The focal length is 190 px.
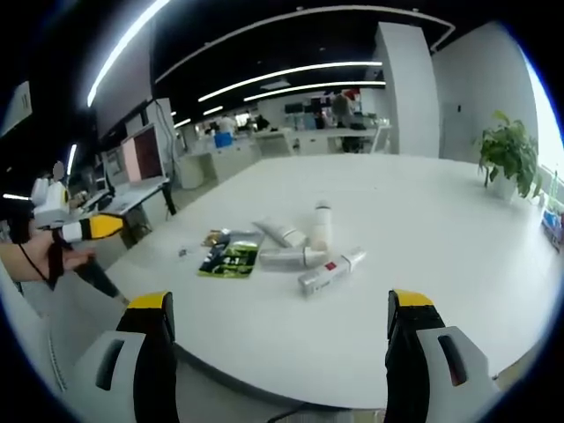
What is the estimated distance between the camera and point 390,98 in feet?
6.87

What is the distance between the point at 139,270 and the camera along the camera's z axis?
370 mm

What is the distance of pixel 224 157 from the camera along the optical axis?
2.92 metres

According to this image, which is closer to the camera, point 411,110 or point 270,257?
point 270,257

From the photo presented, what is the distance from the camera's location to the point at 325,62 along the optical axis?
136.31 inches

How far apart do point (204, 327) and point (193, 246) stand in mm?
252

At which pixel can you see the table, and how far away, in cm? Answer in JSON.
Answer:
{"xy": [423, 229], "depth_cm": 33.2}

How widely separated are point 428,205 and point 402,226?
0.16 meters

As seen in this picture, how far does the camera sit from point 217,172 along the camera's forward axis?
3.12m

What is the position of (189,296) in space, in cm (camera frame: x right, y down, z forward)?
(-16.4, 15.4, 29.0)

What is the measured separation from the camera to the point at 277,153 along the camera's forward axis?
7.065 feet

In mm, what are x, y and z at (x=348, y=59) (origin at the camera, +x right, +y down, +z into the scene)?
(1714, -3803, 3233)

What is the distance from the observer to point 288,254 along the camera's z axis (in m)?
0.32

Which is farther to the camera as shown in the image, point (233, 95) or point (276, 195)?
point (233, 95)

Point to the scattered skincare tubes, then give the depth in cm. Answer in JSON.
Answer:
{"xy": [304, 256], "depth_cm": 31.4}

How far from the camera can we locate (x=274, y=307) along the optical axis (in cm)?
25.5

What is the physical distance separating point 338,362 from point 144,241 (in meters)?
0.64

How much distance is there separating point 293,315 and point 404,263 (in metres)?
0.21
